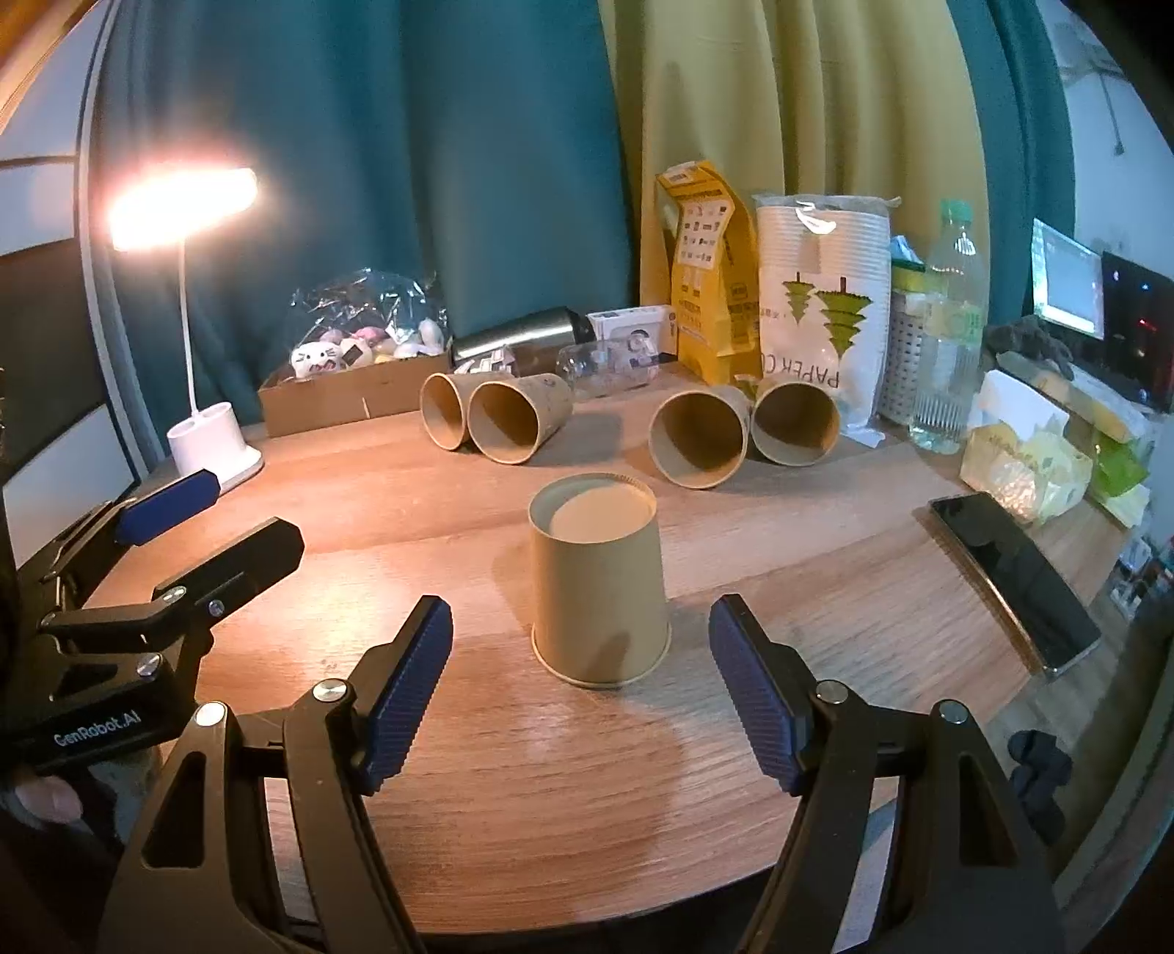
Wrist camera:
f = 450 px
Measure the cup at (601, 607) for me, longest side. Tell me briefly.
Answer: About 98 mm.
The cup at (601, 607) — how wide is it in reality? Tell me briefly.
Answer: Approximately 53 mm.
Could you check which is nearer to the camera, the cup at (601, 607) or the shallow cardboard box at (385, 389)? Tell me briefly.
Answer: That's the cup.
